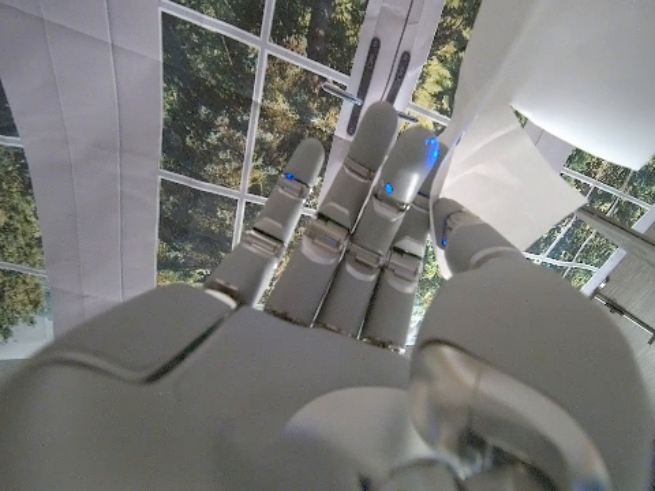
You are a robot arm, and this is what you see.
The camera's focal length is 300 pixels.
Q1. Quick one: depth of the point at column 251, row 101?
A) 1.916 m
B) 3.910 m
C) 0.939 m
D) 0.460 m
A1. D

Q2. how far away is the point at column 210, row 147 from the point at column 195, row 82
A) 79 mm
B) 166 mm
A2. A

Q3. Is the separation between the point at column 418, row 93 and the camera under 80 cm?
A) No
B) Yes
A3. B

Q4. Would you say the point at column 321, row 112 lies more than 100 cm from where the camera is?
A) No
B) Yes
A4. A

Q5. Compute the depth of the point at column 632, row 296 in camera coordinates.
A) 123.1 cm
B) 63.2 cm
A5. A

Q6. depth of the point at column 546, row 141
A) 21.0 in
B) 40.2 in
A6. A

